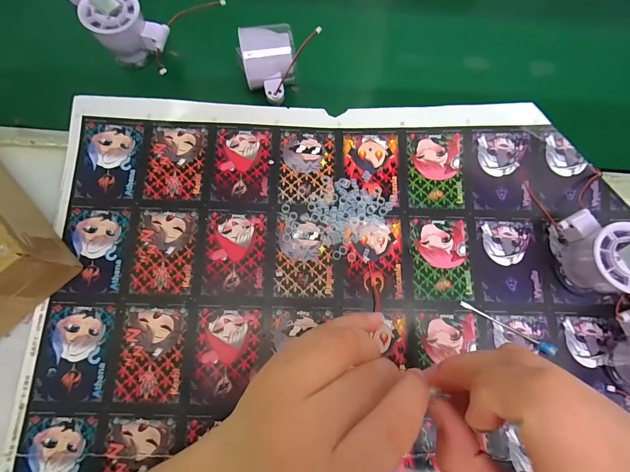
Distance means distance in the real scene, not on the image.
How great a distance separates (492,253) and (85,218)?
0.40 meters

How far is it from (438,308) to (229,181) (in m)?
0.24

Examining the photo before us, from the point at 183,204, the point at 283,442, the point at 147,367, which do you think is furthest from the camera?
the point at 183,204

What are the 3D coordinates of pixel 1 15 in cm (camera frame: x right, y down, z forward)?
(-42.7, -30.1, 43.6)

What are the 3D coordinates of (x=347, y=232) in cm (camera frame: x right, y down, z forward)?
(3.2, -0.4, 31.7)

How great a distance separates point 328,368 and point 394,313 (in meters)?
0.17

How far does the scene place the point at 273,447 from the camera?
0.14 m

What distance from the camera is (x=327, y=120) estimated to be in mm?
347

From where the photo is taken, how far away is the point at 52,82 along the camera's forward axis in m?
0.52

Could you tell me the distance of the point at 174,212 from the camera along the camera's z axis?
317 mm

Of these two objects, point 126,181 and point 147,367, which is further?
point 126,181

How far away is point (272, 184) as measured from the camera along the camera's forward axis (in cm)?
32.8

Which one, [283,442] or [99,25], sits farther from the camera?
[99,25]

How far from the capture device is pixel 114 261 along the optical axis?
306 millimetres

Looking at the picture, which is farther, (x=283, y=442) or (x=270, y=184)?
(x=270, y=184)

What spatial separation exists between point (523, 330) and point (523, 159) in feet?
0.56

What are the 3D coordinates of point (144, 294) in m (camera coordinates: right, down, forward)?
(-0.159, 0.054, 0.299)

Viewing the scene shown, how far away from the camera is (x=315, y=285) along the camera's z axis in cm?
30.8

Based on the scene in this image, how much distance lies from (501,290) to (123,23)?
1.534ft

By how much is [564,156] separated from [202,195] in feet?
1.21

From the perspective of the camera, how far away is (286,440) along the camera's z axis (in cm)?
14.2

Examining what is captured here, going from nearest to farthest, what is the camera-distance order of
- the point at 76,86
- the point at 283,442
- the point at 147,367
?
the point at 283,442
the point at 147,367
the point at 76,86

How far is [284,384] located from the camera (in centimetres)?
15.3
